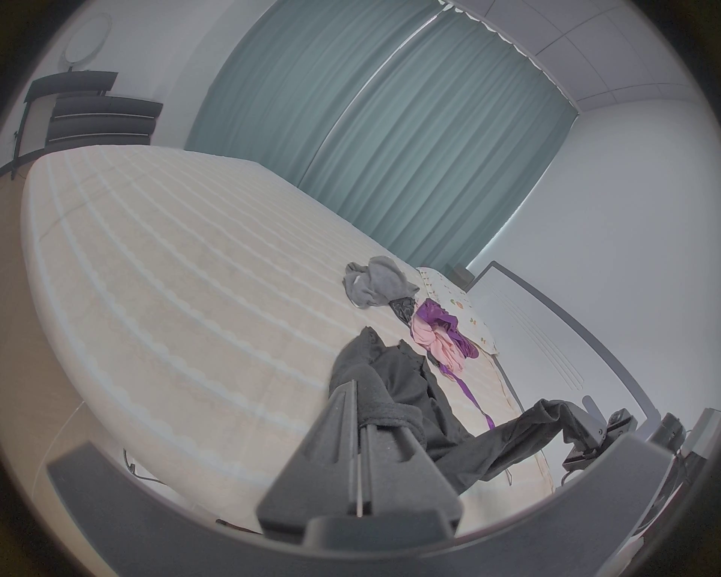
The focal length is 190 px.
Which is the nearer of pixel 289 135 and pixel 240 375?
pixel 240 375

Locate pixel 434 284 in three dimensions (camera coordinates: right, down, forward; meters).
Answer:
(0.458, -0.028, 1.157)

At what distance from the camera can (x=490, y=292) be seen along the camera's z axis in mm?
1207

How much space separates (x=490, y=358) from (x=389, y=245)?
1209 millimetres

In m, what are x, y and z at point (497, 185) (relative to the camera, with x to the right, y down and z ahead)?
(1.210, -0.905, 1.363)

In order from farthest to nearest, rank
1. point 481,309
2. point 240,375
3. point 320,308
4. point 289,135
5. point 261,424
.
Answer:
point 289,135, point 481,309, point 320,308, point 240,375, point 261,424

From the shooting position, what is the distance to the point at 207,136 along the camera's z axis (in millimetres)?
1390

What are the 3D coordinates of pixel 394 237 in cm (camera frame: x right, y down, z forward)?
(30.9, -45.8, 168.2)

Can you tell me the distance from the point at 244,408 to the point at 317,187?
173.3 cm

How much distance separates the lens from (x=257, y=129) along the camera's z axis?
4.461ft

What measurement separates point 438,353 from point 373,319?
0.737 ft

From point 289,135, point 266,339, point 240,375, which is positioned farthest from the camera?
point 289,135

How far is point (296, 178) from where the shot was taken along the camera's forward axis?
5.060ft

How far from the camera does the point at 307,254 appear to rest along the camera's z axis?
58.0 centimetres

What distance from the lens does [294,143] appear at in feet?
4.617

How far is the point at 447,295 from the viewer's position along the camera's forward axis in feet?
3.224

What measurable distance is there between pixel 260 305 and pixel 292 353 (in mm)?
105

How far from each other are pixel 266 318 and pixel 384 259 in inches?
16.11

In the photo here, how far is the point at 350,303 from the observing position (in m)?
0.518

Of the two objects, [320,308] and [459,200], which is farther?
[459,200]

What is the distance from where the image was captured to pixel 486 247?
5.189 feet

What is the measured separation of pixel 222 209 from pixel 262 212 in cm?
16.5
